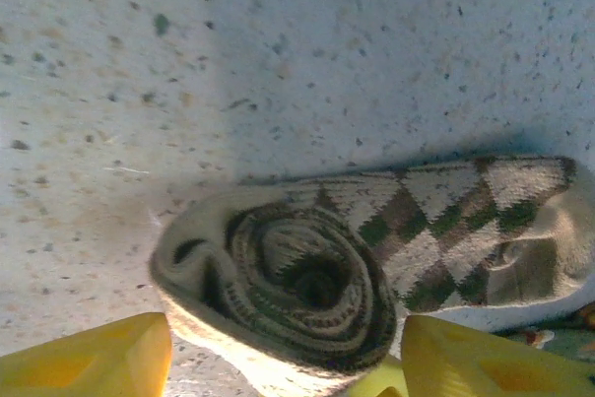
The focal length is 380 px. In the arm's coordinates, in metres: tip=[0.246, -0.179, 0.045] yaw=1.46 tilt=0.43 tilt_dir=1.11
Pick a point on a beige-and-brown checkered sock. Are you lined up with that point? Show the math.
Beige-and-brown checkered sock: pixel (299, 274)
Spot straight below the gripper: (239, 243)
Gap right in the picture ≈ 0.007 m
Gap up in the picture ≈ 0.010 m (measured parallel to the ground, though from here the point appears below the landing spot)
Picture right, in the arm's axes = (cos(yaw), sin(yaw)) = (cos(1.46), sin(1.46)) = (0.111, 0.994)
Picture up, in the arm's axes = (-sin(yaw), cos(yaw)) = (-0.994, 0.111)
Move = gap right × picture right + gap up × picture up = 0.007 × (0.111, 0.994) + 0.010 × (-0.994, 0.111) = (-0.009, 0.008) m
Target = tip + move = (0.246, -0.179) + (-0.009, 0.008) = (0.237, -0.171) m
Length of the move = √((-0.009)² + 0.008²) = 0.012 m
Lined up (within 0.02 m)? 0.012 < 0.02, so yes
